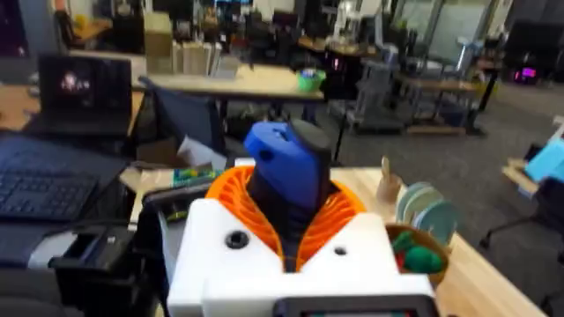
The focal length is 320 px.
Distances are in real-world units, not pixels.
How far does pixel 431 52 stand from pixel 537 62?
2197 millimetres

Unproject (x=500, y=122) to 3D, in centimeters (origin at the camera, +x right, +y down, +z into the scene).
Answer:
(363.2, -52.8, 546.3)

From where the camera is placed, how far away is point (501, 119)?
5.676 metres

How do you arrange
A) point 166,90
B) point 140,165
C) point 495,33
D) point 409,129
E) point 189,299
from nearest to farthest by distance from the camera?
1. point 189,299
2. point 140,165
3. point 166,90
4. point 409,129
5. point 495,33

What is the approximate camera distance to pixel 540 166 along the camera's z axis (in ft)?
5.715

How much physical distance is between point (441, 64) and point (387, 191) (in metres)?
4.247

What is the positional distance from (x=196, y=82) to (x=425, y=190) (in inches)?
71.06

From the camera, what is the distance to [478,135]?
4669 millimetres

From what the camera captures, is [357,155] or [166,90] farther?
[357,155]

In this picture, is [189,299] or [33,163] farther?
[33,163]

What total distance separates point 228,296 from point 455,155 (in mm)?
4201

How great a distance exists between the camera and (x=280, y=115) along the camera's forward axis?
320.2 centimetres

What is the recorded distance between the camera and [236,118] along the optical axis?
271.6cm

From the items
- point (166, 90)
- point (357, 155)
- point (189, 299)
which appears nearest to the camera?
point (189, 299)

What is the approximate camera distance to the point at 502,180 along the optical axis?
331.0cm

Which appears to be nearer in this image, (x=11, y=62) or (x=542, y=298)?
(x=11, y=62)

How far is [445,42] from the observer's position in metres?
4.887

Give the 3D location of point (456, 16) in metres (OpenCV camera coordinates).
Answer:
(2.502, -2.030, 4.738)

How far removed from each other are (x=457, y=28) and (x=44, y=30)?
5022 millimetres

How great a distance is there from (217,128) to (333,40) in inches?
151.25

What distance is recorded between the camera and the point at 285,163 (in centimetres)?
16.3

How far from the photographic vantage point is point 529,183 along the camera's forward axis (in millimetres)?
2639

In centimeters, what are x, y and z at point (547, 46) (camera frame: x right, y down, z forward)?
(447.3, -184.5, 550.4)
